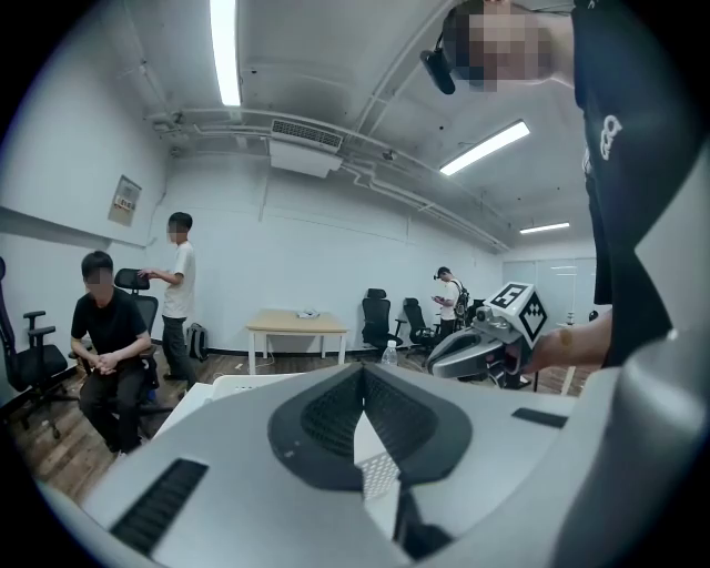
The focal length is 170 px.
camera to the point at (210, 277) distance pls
The point at (210, 277) sits about 1.92 m away.
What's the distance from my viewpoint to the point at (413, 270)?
The depth is 3.26 m.
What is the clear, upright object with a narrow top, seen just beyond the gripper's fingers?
A plastic bottle
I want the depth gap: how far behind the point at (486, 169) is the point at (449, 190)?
0.77 m more distance.
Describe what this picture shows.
A fisheye view from a gripper shows a white-walled room with office chairs, a light wooden table and several people, one of whom stands close by on the right holding another gripper with black-and-white square markers.
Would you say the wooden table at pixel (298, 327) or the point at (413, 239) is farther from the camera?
The point at (413, 239) is further away.
